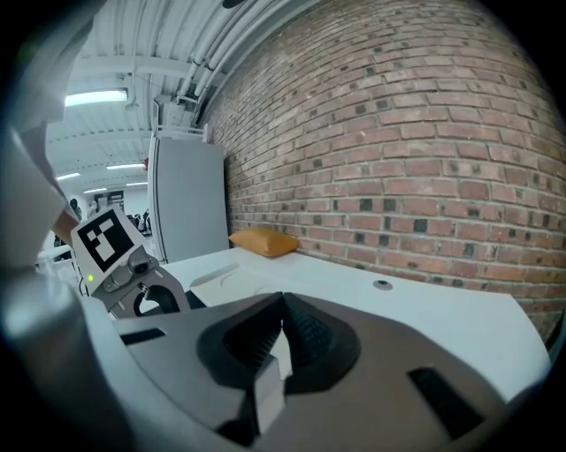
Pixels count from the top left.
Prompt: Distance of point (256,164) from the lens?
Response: I'd estimate 0.786 m.

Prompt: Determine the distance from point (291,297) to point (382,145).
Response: It's about 0.511 m.

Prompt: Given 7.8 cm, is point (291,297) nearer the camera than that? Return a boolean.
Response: false

